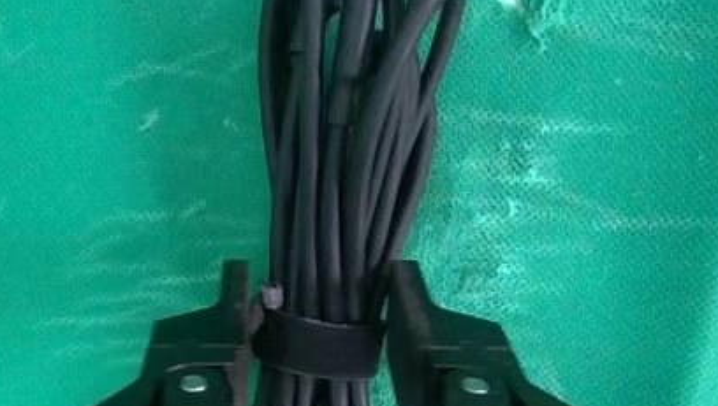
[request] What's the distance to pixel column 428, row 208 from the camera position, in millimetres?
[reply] 174 mm.
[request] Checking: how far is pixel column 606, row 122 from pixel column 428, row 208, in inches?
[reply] 1.7 in.
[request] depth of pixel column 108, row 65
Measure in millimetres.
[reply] 168 mm.
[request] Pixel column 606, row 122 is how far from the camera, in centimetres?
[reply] 17.4 cm.
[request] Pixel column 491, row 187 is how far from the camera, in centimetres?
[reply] 17.5 cm.
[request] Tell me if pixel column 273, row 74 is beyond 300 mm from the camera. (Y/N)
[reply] N.
